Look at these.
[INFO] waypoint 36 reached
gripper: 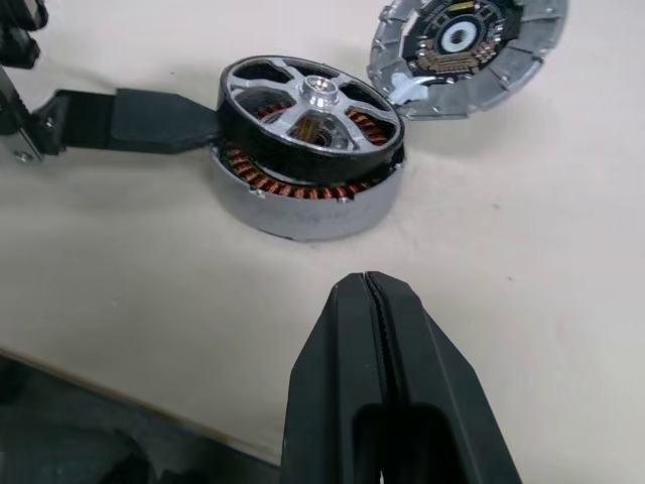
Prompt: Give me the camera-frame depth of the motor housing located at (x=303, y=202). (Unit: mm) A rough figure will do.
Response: about 164 millimetres

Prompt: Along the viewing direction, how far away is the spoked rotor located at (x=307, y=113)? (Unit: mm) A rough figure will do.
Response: about 179 millimetres

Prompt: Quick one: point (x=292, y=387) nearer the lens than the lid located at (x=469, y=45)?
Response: yes

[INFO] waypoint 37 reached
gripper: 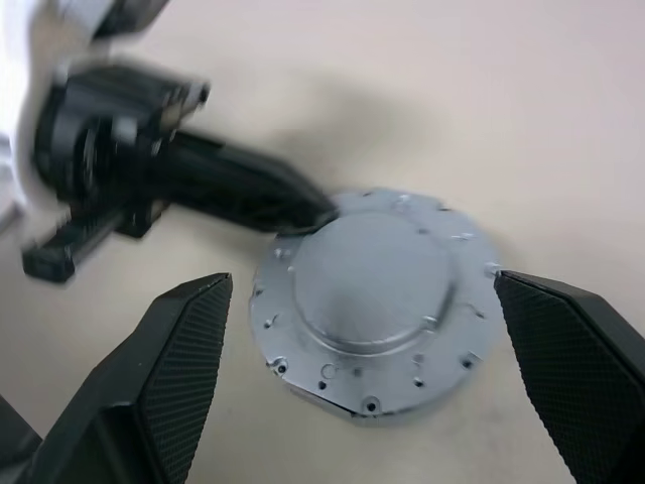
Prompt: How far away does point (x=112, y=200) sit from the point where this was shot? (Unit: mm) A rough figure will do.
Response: about 135 millimetres

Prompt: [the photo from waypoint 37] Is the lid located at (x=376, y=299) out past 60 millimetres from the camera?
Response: yes

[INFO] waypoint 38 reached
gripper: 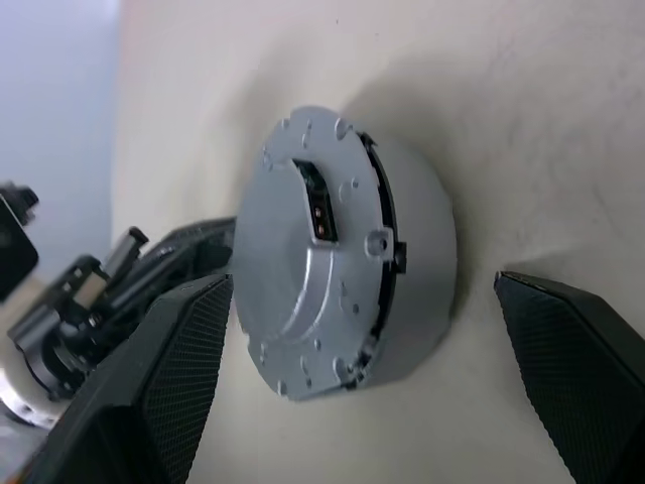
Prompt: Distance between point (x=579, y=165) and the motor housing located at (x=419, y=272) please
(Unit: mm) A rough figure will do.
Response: about 44 millimetres

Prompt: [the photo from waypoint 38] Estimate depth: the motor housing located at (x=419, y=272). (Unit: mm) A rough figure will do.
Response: about 95 millimetres

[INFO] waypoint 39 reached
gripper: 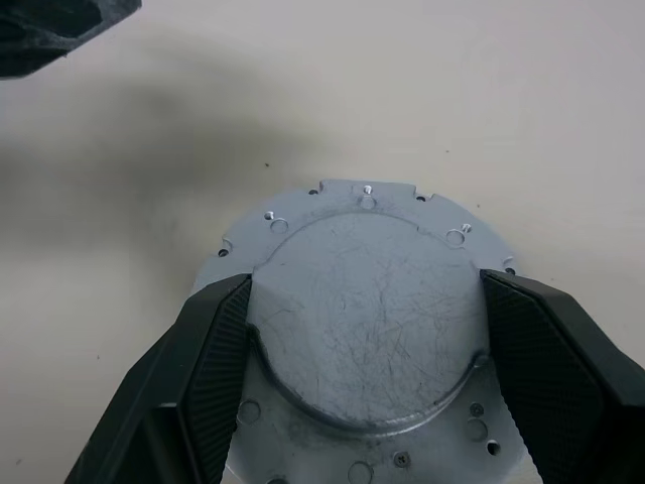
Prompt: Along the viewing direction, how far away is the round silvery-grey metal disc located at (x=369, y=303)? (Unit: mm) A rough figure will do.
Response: about 94 millimetres

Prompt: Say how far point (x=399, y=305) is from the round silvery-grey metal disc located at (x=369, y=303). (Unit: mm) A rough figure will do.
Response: about 7 millimetres

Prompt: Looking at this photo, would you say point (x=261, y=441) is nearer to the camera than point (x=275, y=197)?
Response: yes

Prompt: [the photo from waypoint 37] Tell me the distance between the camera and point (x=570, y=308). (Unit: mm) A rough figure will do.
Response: about 73 millimetres

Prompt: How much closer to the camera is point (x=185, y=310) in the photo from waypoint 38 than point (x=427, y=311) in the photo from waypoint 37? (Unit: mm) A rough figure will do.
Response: 65 millimetres

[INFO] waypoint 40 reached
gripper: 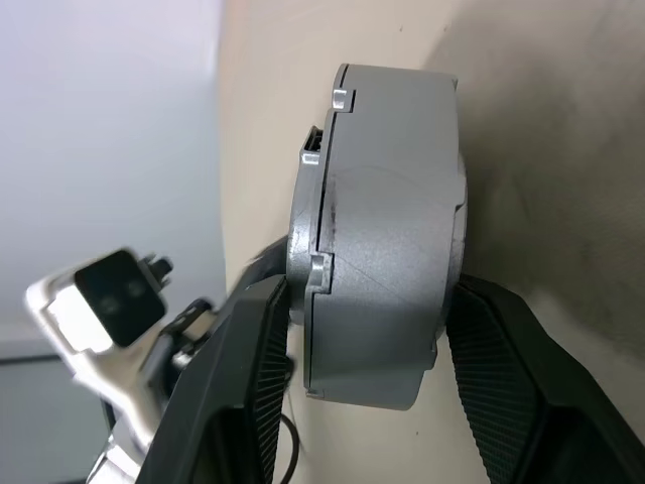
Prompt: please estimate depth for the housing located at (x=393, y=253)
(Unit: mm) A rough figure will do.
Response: about 82 millimetres

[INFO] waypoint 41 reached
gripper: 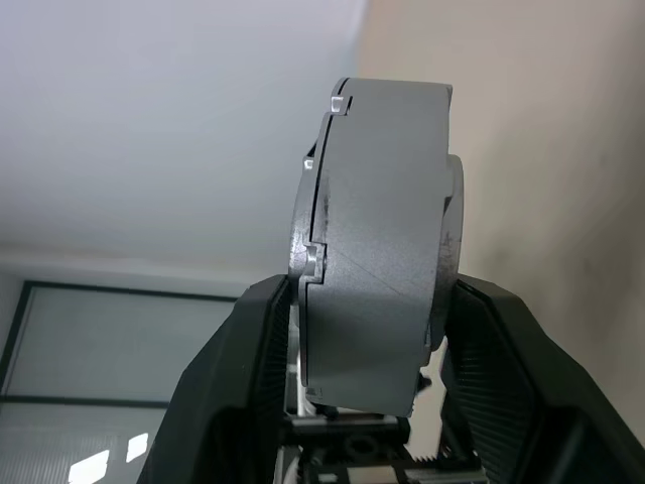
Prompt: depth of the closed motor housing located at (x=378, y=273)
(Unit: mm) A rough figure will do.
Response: about 85 millimetres

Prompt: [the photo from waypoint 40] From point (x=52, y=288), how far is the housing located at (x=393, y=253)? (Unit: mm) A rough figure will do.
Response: about 157 millimetres

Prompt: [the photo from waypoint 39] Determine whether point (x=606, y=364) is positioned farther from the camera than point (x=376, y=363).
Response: no

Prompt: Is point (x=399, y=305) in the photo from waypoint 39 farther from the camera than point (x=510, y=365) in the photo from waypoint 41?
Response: yes

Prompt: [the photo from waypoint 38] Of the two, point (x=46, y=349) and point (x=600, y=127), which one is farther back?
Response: point (x=46, y=349)

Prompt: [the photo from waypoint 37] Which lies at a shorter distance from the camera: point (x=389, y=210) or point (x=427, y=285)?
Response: point (x=427, y=285)

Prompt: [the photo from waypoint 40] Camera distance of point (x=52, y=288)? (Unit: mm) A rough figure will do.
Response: about 169 millimetres

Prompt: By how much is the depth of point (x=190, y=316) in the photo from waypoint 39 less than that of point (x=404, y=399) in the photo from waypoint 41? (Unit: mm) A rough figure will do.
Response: 22 millimetres

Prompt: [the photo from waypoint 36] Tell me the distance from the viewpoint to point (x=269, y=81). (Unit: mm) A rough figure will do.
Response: about 187 millimetres

